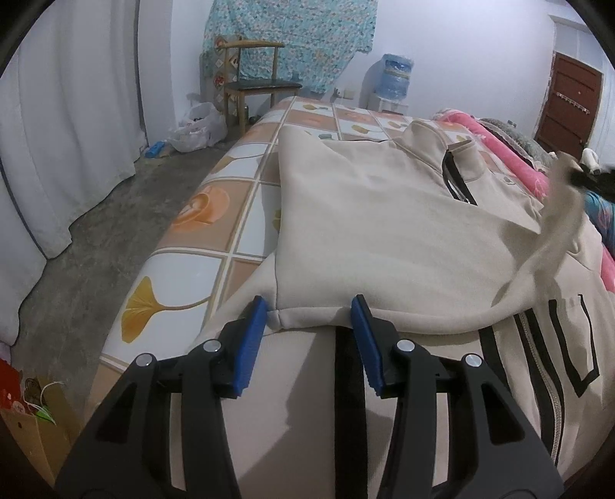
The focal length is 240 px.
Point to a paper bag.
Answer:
[27, 419]

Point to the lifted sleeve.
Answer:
(554, 238)

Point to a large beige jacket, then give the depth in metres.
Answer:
(384, 230), 0.179 metres

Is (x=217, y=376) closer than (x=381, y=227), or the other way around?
(x=217, y=376)

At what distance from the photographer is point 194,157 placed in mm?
1267

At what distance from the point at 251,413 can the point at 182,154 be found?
5.229 ft

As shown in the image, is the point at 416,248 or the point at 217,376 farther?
the point at 416,248

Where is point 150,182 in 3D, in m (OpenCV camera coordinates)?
(-0.884, -0.348, 1.065)

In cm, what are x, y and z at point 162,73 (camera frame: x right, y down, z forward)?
(-97.2, -113.3, 101.2)

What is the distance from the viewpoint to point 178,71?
109.4 cm

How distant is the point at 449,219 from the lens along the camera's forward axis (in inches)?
8.06

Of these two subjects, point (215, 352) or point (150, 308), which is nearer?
point (215, 352)

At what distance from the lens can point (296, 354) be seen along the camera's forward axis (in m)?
0.114

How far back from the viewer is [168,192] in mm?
1018

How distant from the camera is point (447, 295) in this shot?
0.146 m

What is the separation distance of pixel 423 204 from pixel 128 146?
158.0cm

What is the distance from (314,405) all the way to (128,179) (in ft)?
5.120

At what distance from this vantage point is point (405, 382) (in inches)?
2.36

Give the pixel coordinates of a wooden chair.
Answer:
(254, 77)

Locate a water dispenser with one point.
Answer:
[396,81]

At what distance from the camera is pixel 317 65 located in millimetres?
1527

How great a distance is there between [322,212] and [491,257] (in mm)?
170
